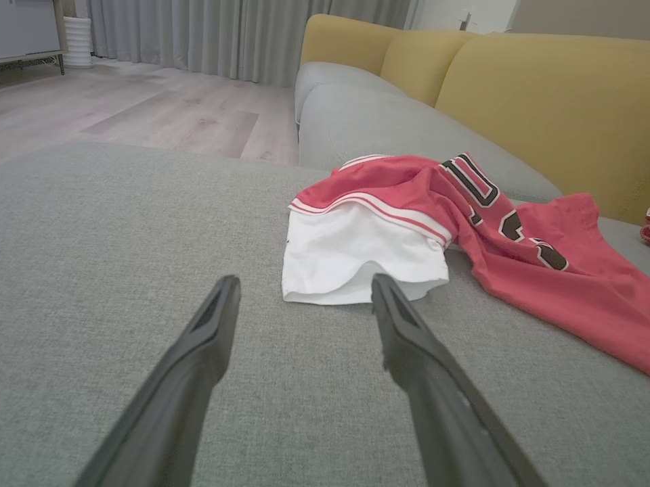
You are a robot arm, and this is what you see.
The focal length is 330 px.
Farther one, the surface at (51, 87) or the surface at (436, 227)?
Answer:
The surface at (51, 87) lies farther out.
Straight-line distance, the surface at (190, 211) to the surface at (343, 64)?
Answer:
Approximately 2709 mm.
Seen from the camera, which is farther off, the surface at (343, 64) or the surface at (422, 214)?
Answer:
It would be the surface at (343, 64).
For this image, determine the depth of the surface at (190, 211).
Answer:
Its depth is about 295 mm.
